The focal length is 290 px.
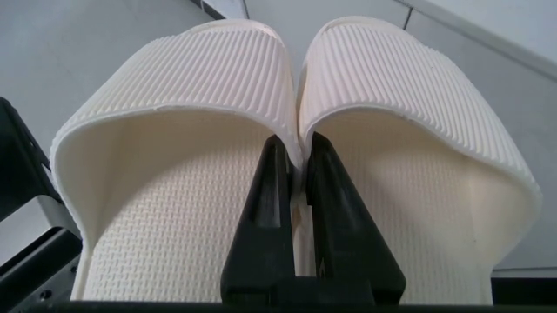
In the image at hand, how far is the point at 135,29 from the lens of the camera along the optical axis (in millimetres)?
1446

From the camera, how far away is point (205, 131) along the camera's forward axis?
6.06 inches

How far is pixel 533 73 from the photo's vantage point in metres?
0.233

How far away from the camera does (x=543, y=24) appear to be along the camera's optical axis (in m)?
0.251

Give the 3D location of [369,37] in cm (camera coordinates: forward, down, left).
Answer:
(15.0, -6.2, -4.8)

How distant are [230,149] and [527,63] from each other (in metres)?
0.260

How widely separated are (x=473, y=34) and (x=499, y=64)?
0.035m

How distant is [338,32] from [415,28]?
0.154m

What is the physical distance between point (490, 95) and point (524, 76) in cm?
3.2

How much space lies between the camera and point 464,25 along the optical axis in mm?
257

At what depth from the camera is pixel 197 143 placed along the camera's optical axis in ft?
0.504

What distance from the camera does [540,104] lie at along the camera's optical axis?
23.6 cm

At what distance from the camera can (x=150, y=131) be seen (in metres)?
0.153

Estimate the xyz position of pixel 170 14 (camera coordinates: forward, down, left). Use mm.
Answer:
(1440, -713, 548)

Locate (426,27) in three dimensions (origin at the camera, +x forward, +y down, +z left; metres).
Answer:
(0.266, -0.120, -0.139)

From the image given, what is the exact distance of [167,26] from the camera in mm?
1418
